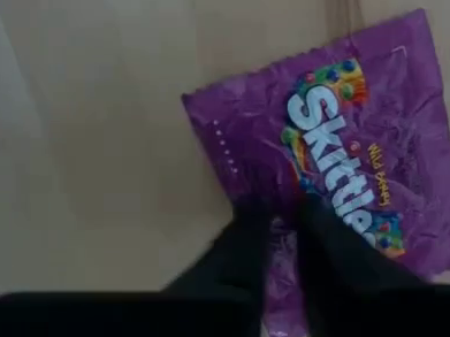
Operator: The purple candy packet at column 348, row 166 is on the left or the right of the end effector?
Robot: right
